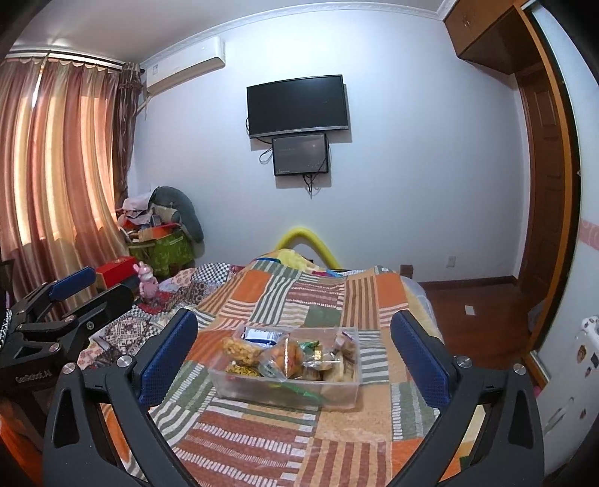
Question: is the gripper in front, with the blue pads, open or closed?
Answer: it's open

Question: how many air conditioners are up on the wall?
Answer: just one

Question: Does the gap between the lens and the point at 362,136 exceed 2m? Reply YES or NO.
Answer: NO

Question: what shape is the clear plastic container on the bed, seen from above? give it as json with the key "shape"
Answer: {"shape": "rectangle"}

Question: Farther one, the wood floor at pixel 482,322 or the point at 132,331?
Answer: Comparing the wood floor at pixel 482,322 with the point at 132,331, the object at greater depth is the wood floor at pixel 482,322.

